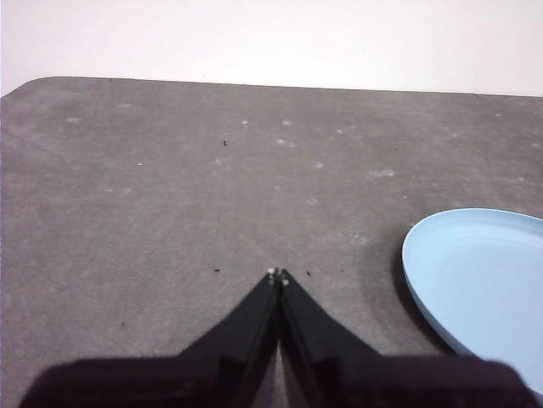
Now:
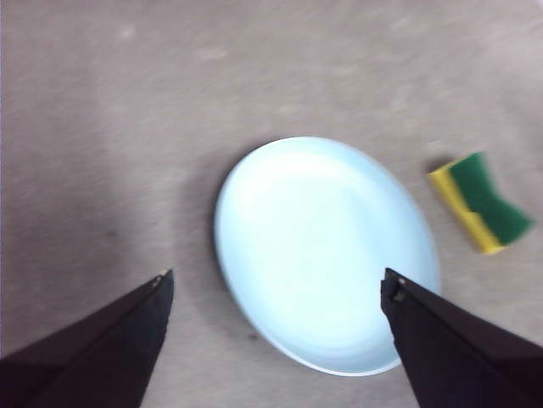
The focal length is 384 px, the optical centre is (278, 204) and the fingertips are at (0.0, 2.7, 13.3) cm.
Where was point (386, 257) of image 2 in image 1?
out of view
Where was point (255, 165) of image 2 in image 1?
[435, 226]
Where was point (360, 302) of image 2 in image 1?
out of view
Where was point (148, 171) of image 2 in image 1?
[336, 237]
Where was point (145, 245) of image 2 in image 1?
[335, 284]
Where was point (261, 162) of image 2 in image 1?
[441, 226]
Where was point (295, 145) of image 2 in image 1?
[473, 214]
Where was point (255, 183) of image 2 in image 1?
[437, 242]
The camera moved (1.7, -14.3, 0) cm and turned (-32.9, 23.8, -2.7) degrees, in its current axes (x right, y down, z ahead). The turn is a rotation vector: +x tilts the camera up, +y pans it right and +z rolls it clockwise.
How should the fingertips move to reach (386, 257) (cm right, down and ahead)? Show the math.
Match in image 1: out of view, so can't triangulate
Depth: about 35.7 cm
Right of the camera = (x - centre x) * depth / focal length = (386 - 278) * 35.7 / 384 = 10.0 cm
Down from the camera = (y - centre y) * depth / focal length = (257 - 204) * 35.7 / 384 = 4.9 cm
From the fingertips = (right, down, depth) - fingertips = (10.0, 4.9, 35.7) - (0.0, 2.7, 13.3) = (10.0, 2.2, 22.4) cm
Between the fingers? no
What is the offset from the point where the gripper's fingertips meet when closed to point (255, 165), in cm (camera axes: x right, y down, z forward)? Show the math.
Match in image 1: (435, 226)
Lens distortion: small
Corrected for the turn = (435, 226) rotated by (32.9, -23.8, 2.7) degrees = (277, -5)
Parallax in y = -5 - 165 = -170 px
Pixels from centre = -5 - 204 = -209 px
Depth = (focal length * move down - pixels from centre * move ahead) / parallax = (384 * (-14.3) - (-209) * 0) / (-170) = (-5491.2 - 0) / (-170) = -5491.2 / (-170) = 32.3 cm
Right of the camera = (x - centre x) * depth / focal length = (255 - 278) * 32.3 / 384 = -1.9 cm
Down from the camera = (y - centre y) * depth / focal length = (165 - 204) * 32.3 / 384 = -3.3 cm
From the fingertips = (right, down, depth) - fingertips = (-1.9, -3.3, 32.3) - (0.0, 2.7, 13.3) = (-1.9, -6.0, 19.0) cm
Between the fingers? no
